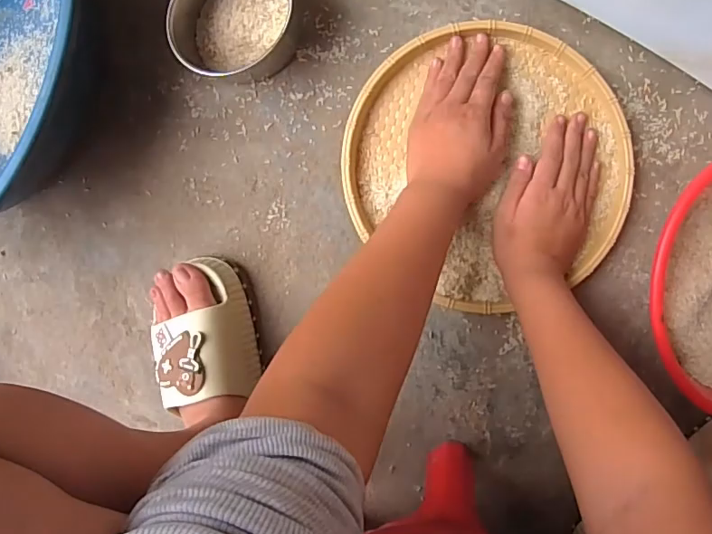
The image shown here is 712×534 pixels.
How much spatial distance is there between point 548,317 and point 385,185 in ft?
0.654

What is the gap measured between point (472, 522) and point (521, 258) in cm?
24.0

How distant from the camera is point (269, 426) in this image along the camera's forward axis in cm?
25.1

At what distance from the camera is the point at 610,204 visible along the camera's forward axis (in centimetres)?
48.6

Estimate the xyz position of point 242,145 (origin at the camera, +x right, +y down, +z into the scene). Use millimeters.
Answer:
(-114, -121, 542)

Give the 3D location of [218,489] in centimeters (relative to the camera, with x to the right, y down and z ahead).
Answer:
(-5.5, 8.7, 20.3)

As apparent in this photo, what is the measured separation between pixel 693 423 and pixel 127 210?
2.129 ft

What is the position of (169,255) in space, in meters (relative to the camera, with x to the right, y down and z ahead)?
(-0.196, -0.011, 0.564)

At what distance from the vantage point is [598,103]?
47.6cm

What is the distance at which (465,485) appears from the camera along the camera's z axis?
1.632ft

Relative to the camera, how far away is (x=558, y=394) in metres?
0.360

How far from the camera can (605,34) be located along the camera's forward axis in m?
0.471

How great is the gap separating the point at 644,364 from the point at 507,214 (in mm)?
223

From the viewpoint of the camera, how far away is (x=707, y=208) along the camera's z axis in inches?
17.92

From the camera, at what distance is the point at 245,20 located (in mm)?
506

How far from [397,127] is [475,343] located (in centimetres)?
22.1

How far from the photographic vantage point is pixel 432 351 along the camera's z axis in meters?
0.538
